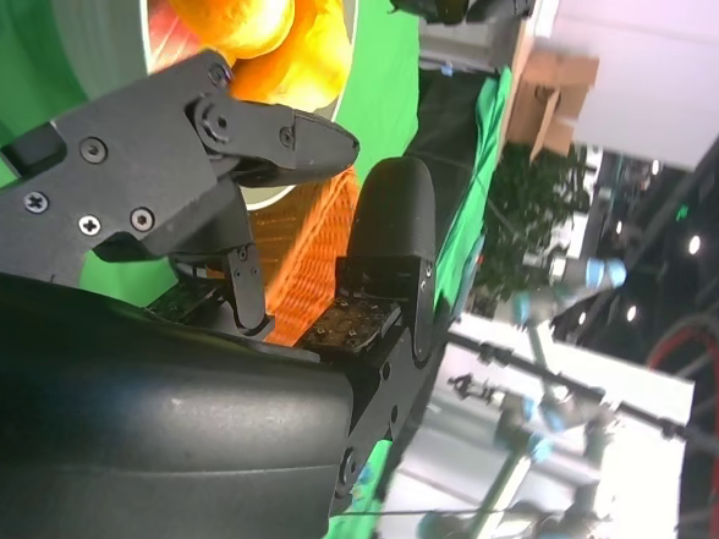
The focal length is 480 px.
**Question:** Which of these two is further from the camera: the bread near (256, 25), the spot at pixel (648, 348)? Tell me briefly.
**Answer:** The more distant is the spot at pixel (648, 348).

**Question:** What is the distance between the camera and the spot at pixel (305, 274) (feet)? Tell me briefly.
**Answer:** It's about 1.7 feet away.

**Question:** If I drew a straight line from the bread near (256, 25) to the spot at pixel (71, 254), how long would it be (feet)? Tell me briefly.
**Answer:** Estimated: 0.5 feet.

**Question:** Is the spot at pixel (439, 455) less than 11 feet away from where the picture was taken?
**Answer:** yep

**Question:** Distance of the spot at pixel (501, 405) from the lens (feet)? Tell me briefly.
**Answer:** It's 4.8 feet away.

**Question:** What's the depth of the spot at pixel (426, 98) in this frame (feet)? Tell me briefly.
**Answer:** The spot at pixel (426, 98) sits about 4.1 feet away.

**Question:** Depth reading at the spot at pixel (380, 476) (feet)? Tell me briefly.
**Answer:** The spot at pixel (380, 476) sits about 4.0 feet away.

